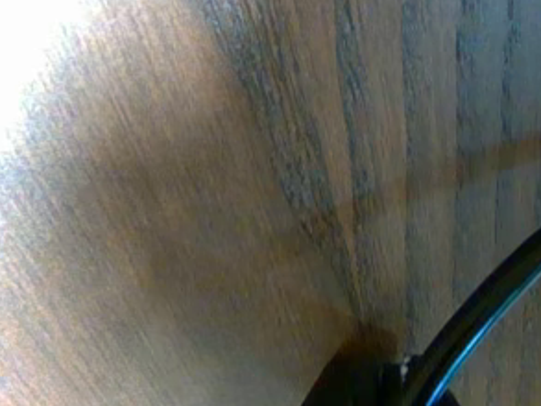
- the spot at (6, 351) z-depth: 83mm
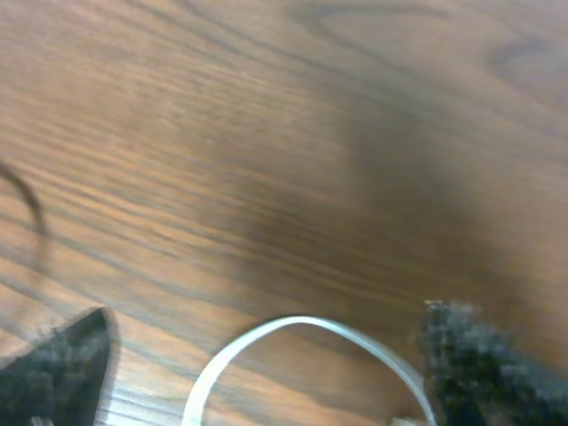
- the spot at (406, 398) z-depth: 201mm
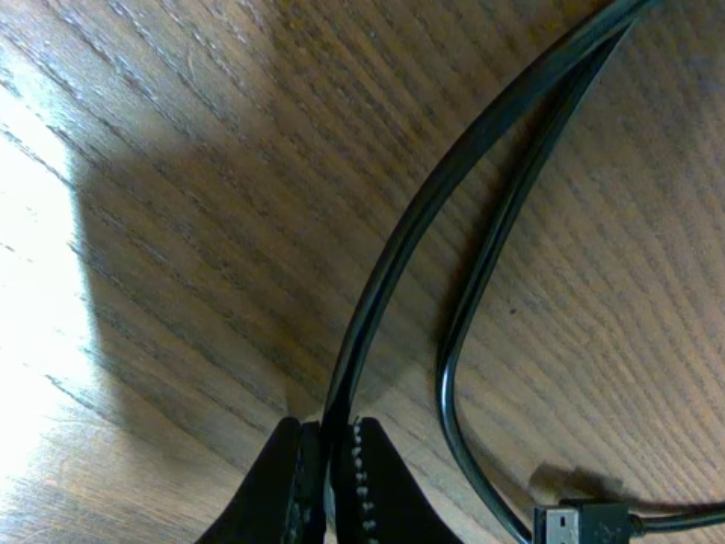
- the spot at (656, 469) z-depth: 145mm
